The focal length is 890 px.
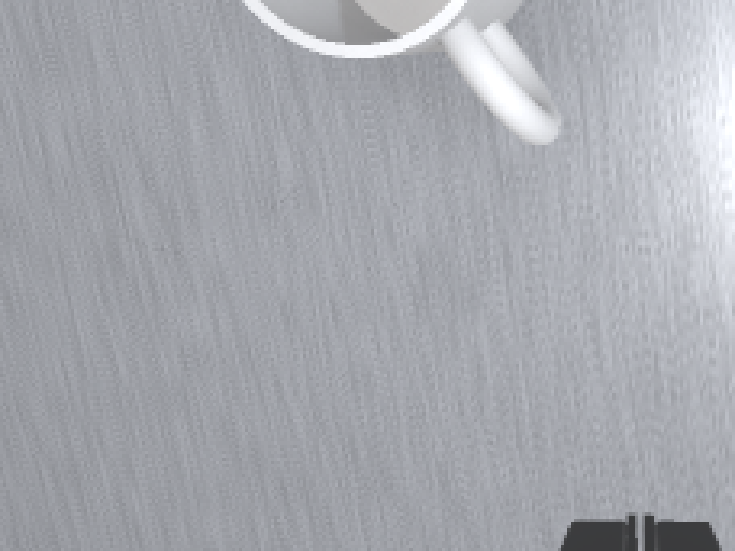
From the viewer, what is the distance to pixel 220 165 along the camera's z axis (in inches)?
12.55

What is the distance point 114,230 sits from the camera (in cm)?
33.7

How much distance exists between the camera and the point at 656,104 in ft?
0.88

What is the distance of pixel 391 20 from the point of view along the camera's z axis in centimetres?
28.4

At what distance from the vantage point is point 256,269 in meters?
0.33

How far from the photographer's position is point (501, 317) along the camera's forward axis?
30.3cm
